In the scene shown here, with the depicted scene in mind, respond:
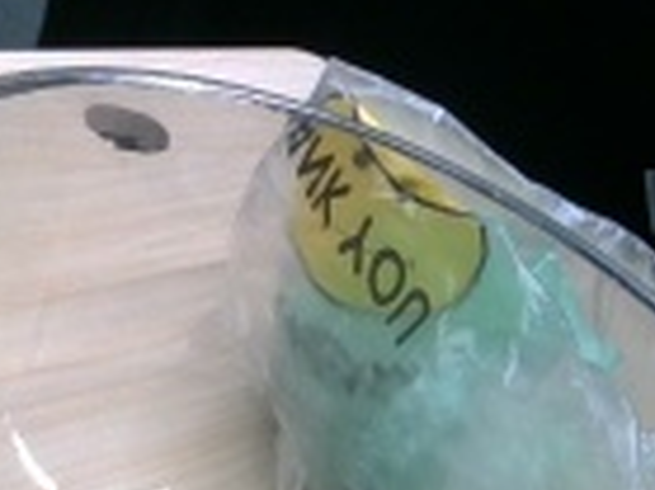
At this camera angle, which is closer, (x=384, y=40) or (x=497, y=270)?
(x=497, y=270)

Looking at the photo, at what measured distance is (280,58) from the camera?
71.3 centimetres

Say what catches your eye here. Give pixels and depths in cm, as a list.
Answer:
- bag [435,388]: 21.7 cm

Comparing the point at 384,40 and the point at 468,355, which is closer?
the point at 468,355

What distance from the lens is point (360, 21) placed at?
61.60 inches

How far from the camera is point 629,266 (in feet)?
0.738

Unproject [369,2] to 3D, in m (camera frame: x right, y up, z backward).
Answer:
(0.060, 0.368, -1.549)

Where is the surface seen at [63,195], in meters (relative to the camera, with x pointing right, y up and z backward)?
(-0.053, 0.010, -0.200)

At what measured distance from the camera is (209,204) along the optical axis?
0.734 feet

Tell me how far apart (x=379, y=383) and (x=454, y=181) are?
4.7 cm

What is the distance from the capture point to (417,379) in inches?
8.57

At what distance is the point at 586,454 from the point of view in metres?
0.203

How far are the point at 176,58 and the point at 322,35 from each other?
3.301 ft

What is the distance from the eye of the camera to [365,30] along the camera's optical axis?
61.48 inches

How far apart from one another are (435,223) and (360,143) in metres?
0.024

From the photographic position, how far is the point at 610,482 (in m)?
0.199

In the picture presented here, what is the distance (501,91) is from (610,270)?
1.228m
